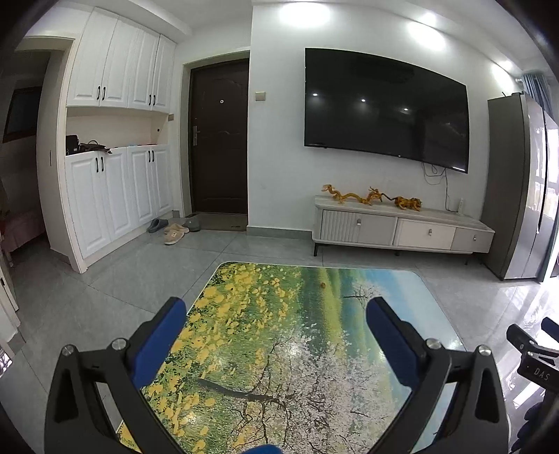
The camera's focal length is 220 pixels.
Between the small orange-brown scrap at pixel (x=323, y=285) and the table at pixel (x=314, y=349), what's the distance? (in meters)
0.20 metres

please estimate depth for the surface at (x=286, y=372)
(in meters)
0.28 metres

From this vantage point, how far off is the small orange-brown scrap at pixel (x=323, y=285)? (in meters)
0.51 metres

How far does the table at pixel (x=314, y=349) lie from the point of view of this shot? (in meters)
0.33 metres

